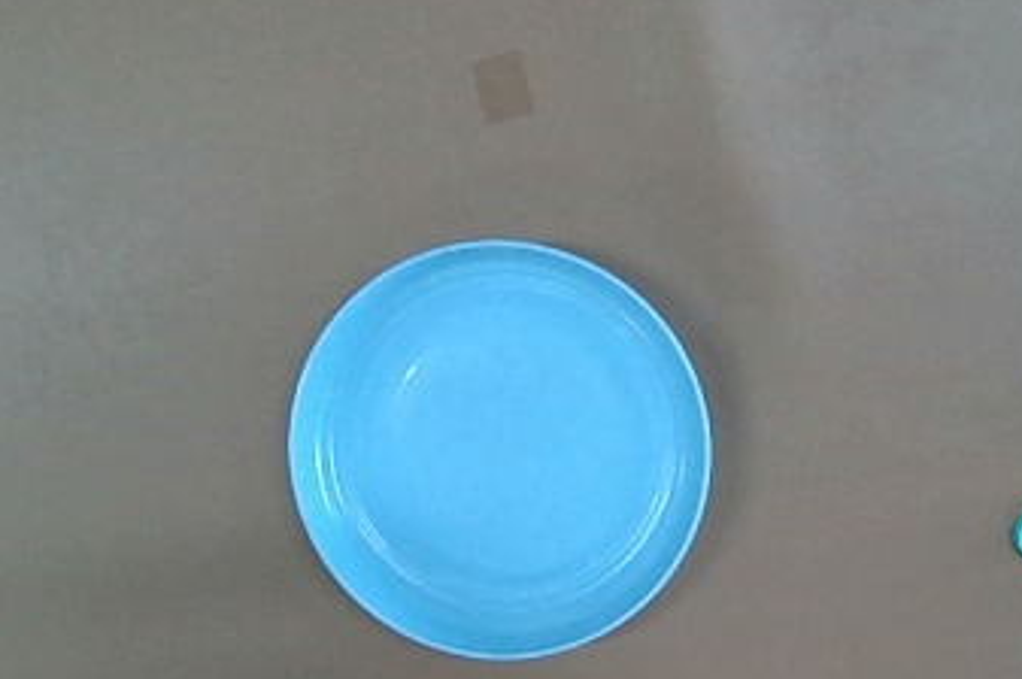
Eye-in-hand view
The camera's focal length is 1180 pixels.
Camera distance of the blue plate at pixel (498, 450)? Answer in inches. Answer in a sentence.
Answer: The blue plate at pixel (498, 450) has a depth from the camera of 22.4 inches.
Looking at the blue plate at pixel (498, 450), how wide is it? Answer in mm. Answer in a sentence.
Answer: The blue plate at pixel (498, 450) is approximately 200 millimetres in width.
